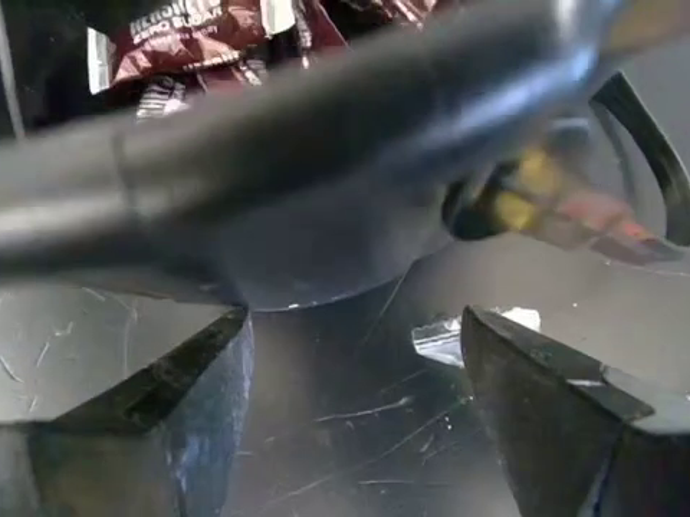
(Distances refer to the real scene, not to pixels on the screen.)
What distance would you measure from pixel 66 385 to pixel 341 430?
0.337ft

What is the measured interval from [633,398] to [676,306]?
0.105 m

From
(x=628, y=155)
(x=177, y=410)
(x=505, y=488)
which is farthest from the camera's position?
(x=628, y=155)

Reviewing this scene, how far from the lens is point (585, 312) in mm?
153

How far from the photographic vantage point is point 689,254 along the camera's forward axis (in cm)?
15.5

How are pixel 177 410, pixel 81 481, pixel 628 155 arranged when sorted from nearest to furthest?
pixel 81 481
pixel 177 410
pixel 628 155

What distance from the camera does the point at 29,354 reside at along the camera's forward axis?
16.9 centimetres

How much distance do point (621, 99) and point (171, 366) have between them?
0.561 feet

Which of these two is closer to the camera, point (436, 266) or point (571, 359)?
point (571, 359)

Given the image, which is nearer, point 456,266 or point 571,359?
point 571,359

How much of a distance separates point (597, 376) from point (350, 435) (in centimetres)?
9.4

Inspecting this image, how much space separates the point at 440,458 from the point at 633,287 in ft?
0.267

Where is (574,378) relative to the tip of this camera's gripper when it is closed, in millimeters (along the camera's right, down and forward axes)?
(32, 0, -37)

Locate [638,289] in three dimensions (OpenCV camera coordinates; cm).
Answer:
(9.3, 1.0, 15.4)

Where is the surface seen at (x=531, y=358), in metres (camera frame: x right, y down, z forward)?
(0.031, 0.017, 0.080)

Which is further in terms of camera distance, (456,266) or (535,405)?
(456,266)

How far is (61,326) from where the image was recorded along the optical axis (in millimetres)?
170

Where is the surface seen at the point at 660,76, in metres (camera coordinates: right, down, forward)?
(0.110, -0.064, 0.170)

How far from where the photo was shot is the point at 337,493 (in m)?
0.147

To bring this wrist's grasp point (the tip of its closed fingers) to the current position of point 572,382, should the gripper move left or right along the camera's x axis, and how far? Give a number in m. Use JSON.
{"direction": "right", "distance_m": 0.031}

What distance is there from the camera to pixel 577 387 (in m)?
0.070

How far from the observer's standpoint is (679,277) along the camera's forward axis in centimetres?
15.3

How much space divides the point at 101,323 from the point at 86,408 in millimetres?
124

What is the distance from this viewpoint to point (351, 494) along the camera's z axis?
147mm

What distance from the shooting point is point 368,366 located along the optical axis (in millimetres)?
156

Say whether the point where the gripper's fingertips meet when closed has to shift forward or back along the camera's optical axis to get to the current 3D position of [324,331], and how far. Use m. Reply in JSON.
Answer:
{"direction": "forward", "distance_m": 0.050}

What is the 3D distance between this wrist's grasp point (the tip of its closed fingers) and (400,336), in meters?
0.050
